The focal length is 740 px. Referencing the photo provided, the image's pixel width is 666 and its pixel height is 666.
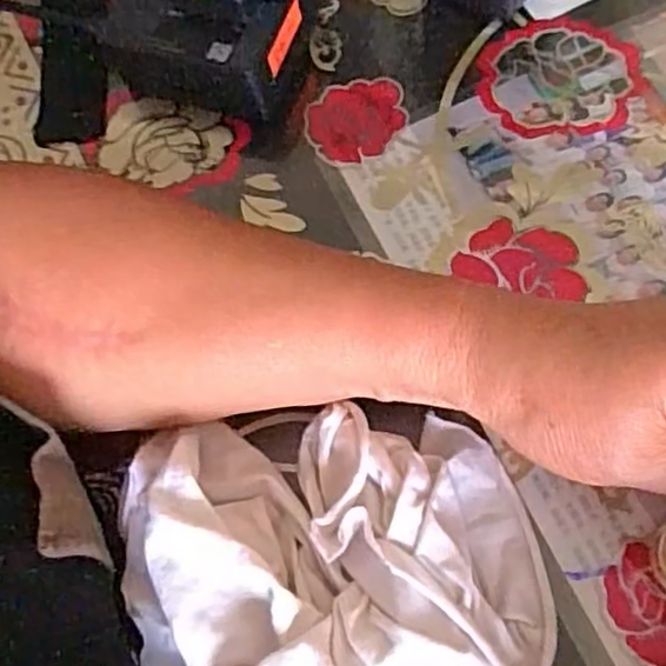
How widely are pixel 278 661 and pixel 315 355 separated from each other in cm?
9.6

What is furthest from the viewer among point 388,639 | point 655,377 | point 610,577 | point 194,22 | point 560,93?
point 194,22

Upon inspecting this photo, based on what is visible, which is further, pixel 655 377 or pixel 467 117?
pixel 467 117

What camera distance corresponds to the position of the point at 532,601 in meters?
0.25

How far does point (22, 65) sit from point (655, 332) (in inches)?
13.23

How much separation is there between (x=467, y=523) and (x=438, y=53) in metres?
0.23

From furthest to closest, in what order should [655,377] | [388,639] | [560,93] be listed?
[560,93] > [388,639] > [655,377]

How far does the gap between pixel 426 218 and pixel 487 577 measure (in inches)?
6.13

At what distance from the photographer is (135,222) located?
0.26m

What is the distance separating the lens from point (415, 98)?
0.35 m

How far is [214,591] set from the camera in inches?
9.58

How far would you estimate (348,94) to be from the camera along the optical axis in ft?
1.18

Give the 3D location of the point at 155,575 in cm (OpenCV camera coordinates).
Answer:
(-5.6, 7.8, 24.1)

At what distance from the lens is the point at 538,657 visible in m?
0.24

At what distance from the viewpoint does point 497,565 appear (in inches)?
10.21

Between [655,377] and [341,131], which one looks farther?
[341,131]

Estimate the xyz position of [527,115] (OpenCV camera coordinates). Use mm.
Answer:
(91, -100, 339)

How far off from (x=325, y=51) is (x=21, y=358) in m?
0.21

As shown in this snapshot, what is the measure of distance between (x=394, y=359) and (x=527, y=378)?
45 millimetres

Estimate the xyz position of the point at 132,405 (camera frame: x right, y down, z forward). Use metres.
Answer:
(-0.068, 0.026, 0.268)

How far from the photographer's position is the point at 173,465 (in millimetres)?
253

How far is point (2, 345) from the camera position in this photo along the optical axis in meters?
0.26
